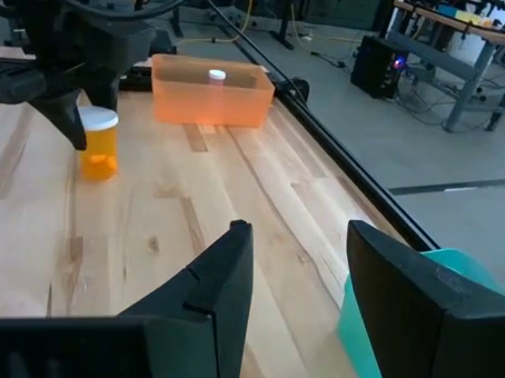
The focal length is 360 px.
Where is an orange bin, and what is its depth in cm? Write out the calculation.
Location: (192, 101)
Edge pixels: (152, 88), (272, 93)
Apparent size = √((272 − 152)² + (93 − 88)²) = 120 px
True size ≈ 17.6 cm
Distance from the camera = focal length × true size ÷ apparent size = 360 × 17.6 ÷ 120 = 52.8 cm
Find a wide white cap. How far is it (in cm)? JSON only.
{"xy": [99, 118], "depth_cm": 37.8}
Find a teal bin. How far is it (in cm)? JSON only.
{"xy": [356, 346], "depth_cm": 26.8}
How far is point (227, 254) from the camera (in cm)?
8.2
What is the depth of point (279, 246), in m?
0.37
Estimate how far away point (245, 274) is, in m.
0.09
